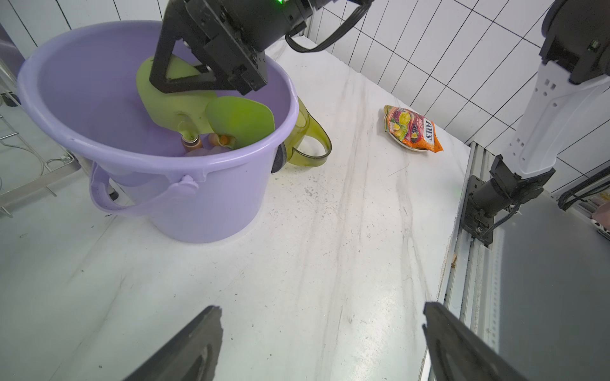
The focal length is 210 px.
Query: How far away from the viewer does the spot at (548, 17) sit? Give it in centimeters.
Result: Estimated at 26 centimeters.
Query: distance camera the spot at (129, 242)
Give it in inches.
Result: The depth is 10 inches.
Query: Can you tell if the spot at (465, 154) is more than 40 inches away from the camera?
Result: No
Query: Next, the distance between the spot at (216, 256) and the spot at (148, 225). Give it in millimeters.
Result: Close to 98 millimeters.
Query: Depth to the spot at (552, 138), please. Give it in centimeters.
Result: Approximately 32 centimeters.
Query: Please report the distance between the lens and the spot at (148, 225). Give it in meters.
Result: Close to 0.28 meters.
